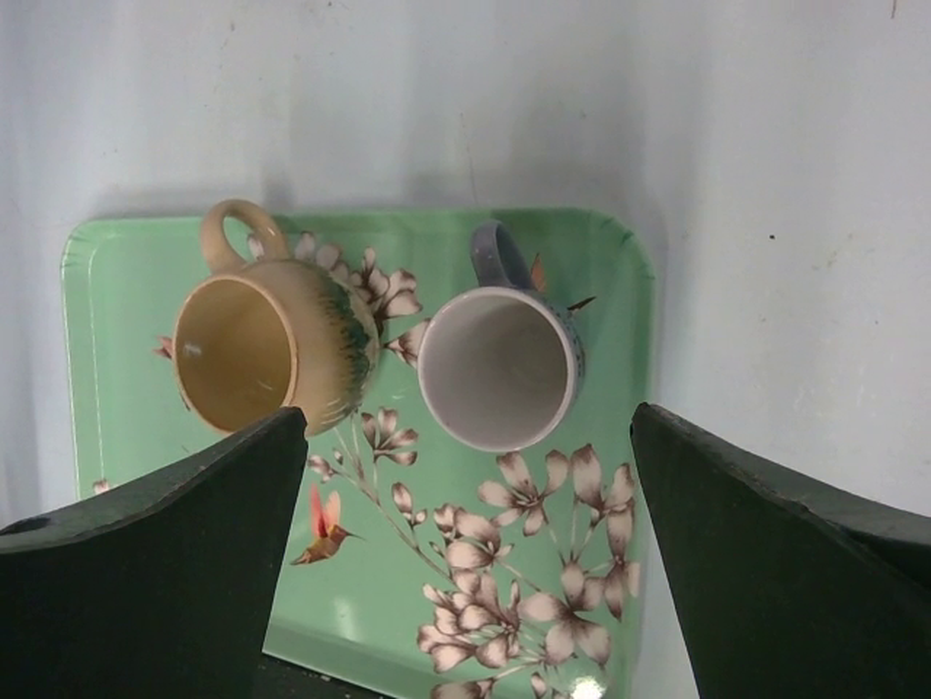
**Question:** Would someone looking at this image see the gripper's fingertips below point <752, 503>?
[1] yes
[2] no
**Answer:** 2

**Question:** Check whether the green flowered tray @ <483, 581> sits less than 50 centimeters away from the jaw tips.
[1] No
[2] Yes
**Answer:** 2

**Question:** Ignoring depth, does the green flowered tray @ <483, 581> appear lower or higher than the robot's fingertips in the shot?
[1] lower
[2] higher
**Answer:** 1

